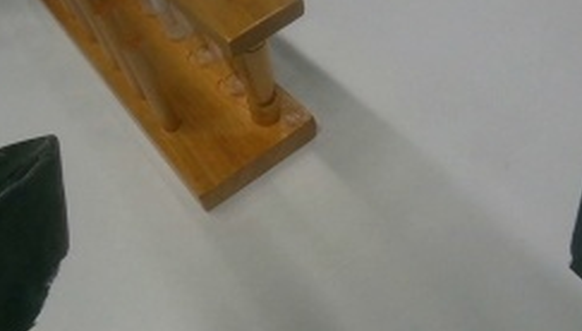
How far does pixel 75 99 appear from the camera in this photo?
0.965ft

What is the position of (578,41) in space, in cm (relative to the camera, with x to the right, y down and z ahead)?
(15.4, -6.7, 28.2)

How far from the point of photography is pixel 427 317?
8.16 inches

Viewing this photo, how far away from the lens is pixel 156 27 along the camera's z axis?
0.302 meters

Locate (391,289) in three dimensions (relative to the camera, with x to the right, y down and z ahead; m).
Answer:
(0.040, 0.049, 0.215)

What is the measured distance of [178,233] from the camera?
0.238 metres

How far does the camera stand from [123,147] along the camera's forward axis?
10.64 inches

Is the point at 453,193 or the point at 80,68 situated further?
the point at 80,68

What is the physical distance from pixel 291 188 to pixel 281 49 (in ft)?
0.315

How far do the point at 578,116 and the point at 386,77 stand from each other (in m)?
0.093

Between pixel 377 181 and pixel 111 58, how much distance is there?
0.146 m

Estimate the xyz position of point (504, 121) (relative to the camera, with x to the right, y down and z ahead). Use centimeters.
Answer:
(10.3, -2.2, 25.7)

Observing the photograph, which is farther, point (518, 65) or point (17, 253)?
point (518, 65)

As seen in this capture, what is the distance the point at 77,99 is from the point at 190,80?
0.073m

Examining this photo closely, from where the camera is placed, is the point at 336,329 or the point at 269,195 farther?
the point at 269,195

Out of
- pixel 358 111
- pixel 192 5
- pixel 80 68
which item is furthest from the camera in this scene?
pixel 80 68

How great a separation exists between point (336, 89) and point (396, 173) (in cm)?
6.0

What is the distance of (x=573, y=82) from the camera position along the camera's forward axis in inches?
10.50

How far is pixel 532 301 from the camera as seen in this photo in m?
0.207

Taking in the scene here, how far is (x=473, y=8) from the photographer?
305 mm

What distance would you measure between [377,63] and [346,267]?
12.1cm

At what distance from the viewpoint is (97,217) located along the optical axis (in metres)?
0.247

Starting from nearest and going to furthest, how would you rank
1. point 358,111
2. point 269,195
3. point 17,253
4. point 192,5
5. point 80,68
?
1. point 17,253
2. point 192,5
3. point 269,195
4. point 358,111
5. point 80,68
